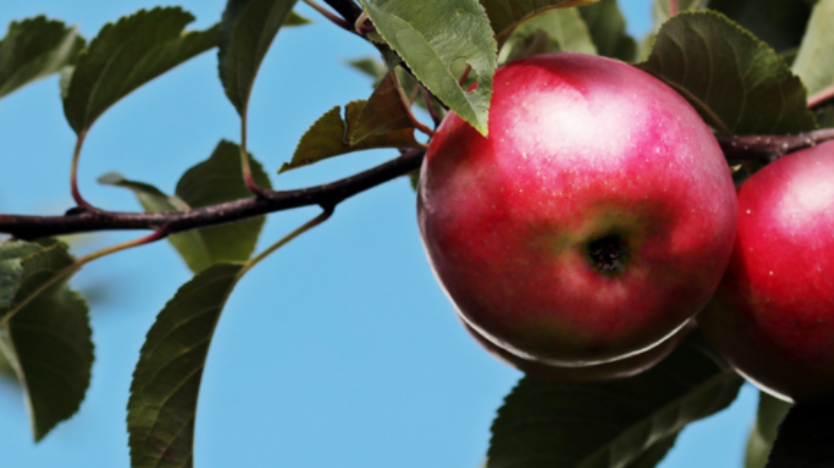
Q: teleop here, will the apple at [576, 210] fit between the pads at 9 cm open? (Y/N)
A: Y.
Q: So how far away from us is the leaf at [175, 398] in this picture? No need to be exact. Reply in plain English.
A: In this image, the depth of the leaf at [175, 398] is roughly 39 cm.
